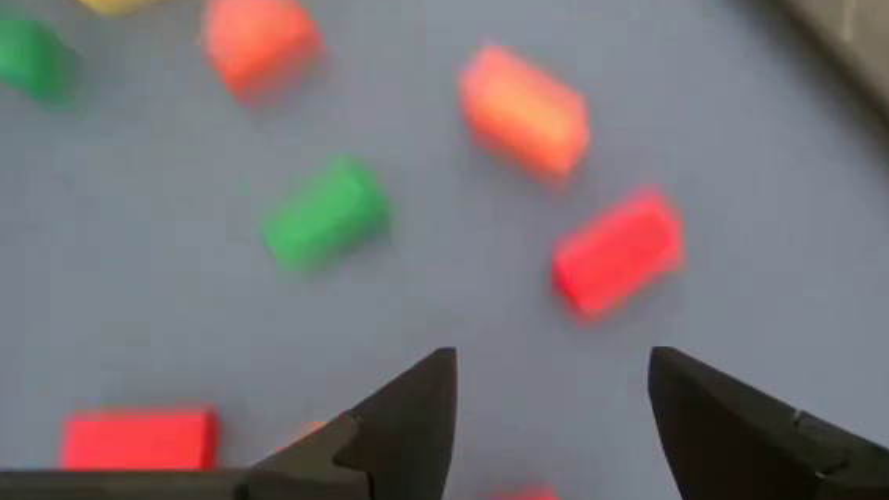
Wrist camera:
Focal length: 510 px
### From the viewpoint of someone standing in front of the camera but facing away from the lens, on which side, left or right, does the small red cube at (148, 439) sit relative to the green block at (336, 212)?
left

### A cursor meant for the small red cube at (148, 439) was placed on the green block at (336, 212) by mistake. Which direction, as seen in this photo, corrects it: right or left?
left

